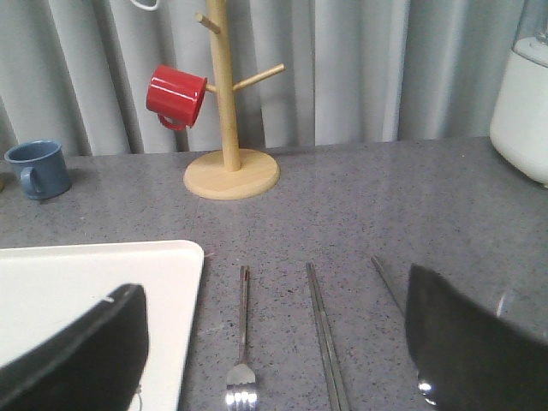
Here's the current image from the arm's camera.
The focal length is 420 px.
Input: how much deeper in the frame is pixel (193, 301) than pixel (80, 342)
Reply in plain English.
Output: The difference in camera distance, pixel (193, 301) minus pixel (80, 342), is 33.7 cm.
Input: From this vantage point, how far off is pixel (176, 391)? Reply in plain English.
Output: The camera sees pixel (176, 391) at a depth of 33.9 cm.
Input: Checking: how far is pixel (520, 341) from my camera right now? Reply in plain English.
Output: The estimated depth of pixel (520, 341) from the camera is 8.0 cm.
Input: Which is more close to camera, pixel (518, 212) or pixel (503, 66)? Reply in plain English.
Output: Looking at pixel (518, 212) and pixel (503, 66), the camera sits closer to pixel (518, 212).
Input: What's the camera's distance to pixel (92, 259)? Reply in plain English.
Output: Pixel (92, 259) appears at a camera distance of 49.8 cm.
